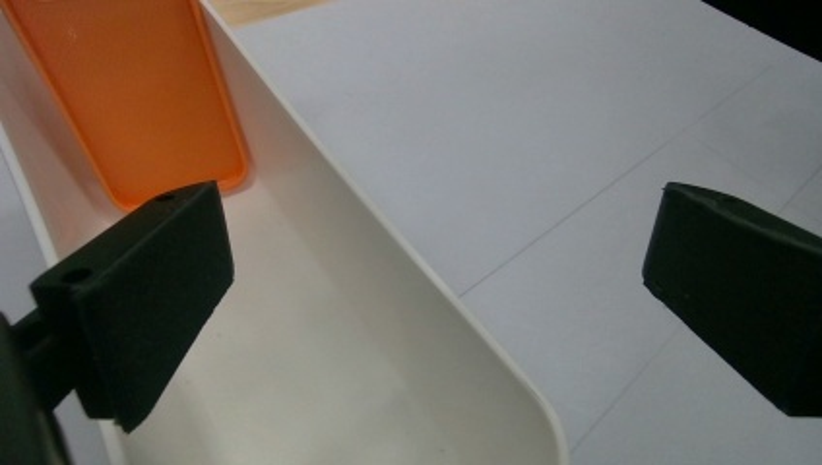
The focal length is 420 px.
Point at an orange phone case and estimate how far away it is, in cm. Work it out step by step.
Pixel: (121, 53)
Edge pixels: (63, 111), (215, 60)
Size in the image = √((215 - 63)² + (111 - 60)²) = 160 px
True size ≈ 7.5 cm
Distance = focal length × true size / size in the image = 420 × 7.5 / 160 = 19.7 cm
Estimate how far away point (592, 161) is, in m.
0.318
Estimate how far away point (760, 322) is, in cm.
6.7
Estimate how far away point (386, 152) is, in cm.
29.5
